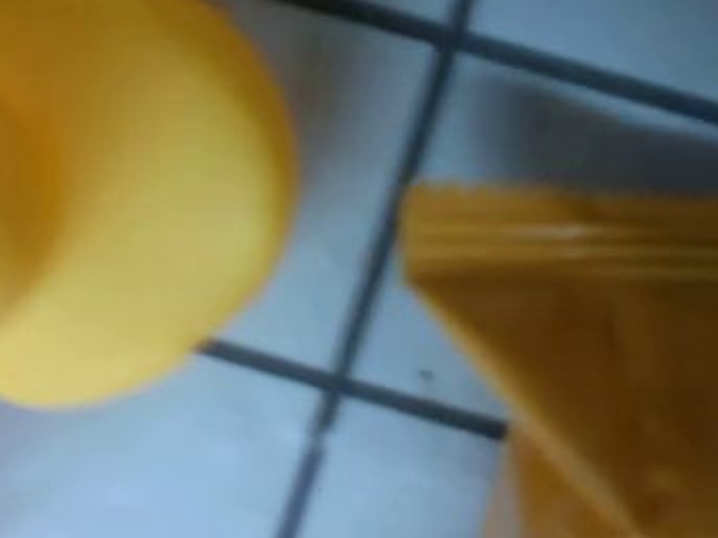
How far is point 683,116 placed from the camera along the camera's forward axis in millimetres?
138

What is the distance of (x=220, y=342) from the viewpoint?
146 millimetres

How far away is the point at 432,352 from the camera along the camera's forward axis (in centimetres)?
14.6

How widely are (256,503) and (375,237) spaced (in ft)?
0.12

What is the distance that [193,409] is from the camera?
14.6 centimetres

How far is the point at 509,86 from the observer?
0.14 m

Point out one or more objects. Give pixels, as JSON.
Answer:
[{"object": "creased bag", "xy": [704, 442]}]

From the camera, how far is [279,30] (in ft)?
0.45

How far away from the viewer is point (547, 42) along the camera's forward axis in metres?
0.14

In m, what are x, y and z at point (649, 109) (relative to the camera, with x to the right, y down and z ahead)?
(0.031, -0.017, 0.138)

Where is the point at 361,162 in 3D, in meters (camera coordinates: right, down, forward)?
(0.000, -0.012, 0.139)

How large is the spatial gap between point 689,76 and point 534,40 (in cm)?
1.6

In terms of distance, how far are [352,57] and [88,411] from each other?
51mm

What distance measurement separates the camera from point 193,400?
146mm
